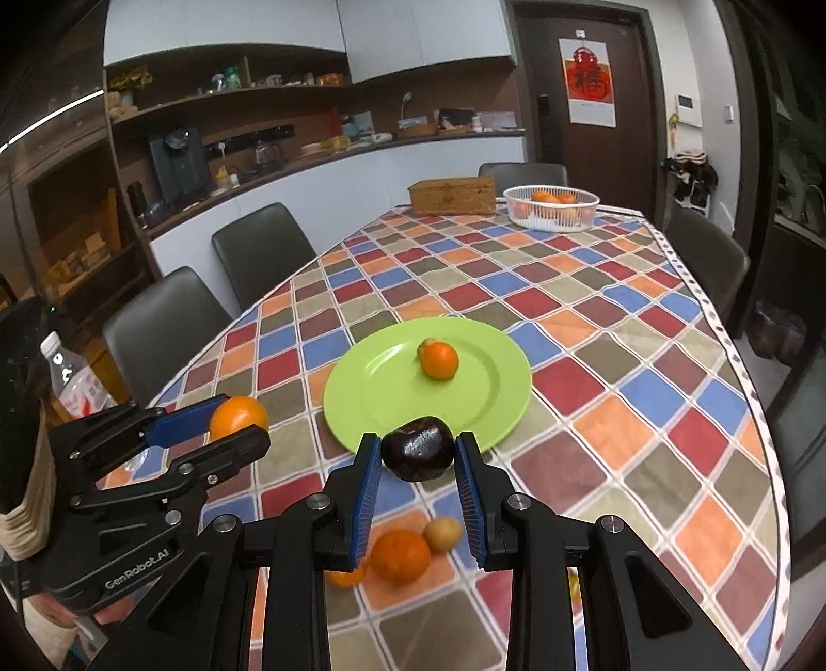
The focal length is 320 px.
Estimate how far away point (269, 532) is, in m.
0.06
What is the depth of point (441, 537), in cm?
19.7
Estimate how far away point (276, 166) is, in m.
1.37
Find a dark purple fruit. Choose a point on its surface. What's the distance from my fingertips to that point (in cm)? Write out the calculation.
Where the fingertips would meet: pixel (420, 443), depth ≈ 12.9 cm
Dark purple fruit: pixel (417, 450), depth ≈ 11.6 cm
Forward = object depth - fingertip depth = 11.6 - 12.9 = -1.3 cm
Right of the fingertips ≈ -0.1 cm
Down from the fingertips ≈ -0.1 cm
Total distance = √(forward² + right² + down²) = √((-1.3)² + (-0.1)² + (-0.1)²) = 1.3 cm
